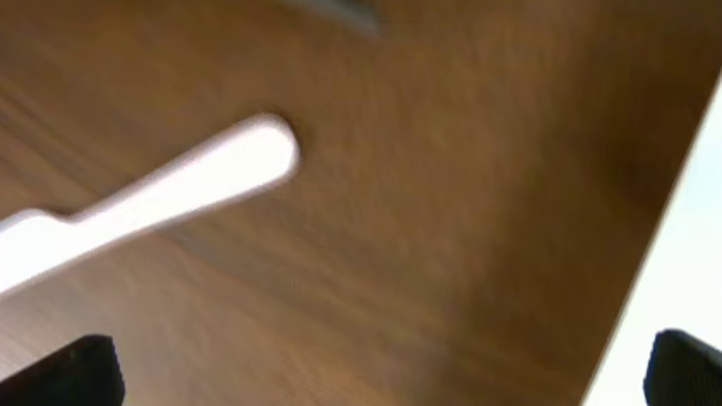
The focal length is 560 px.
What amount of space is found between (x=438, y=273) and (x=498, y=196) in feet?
0.117

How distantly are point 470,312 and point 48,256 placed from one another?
16.8 centimetres

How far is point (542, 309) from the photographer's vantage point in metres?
0.198

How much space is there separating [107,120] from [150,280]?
67 mm

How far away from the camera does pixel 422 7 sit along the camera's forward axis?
8.17 inches

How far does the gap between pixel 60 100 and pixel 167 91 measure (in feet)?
0.154

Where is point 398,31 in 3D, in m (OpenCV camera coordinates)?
(0.015, -0.066, 0.209)

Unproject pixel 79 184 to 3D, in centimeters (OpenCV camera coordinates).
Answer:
(-11.4, -0.8, 23.0)

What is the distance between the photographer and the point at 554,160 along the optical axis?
0.198 m

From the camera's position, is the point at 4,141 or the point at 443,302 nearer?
the point at 443,302

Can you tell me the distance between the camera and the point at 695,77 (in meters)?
0.190

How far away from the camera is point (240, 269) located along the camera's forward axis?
0.218 m

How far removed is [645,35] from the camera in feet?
0.633

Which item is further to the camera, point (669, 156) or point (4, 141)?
point (4, 141)

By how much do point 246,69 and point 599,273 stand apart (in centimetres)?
15.3

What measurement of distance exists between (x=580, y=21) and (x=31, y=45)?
0.223 m

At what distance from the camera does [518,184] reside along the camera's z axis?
200 millimetres

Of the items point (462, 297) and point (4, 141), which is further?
point (4, 141)

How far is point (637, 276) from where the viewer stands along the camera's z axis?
19.2cm

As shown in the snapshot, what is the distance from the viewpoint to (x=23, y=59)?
237mm

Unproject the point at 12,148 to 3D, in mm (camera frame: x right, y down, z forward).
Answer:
(-145, -23, 236)
